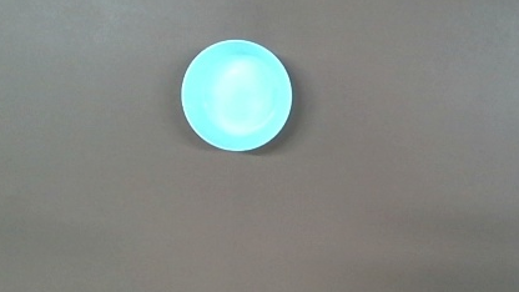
The real-world width of the blue bowl is close to 123 mm.
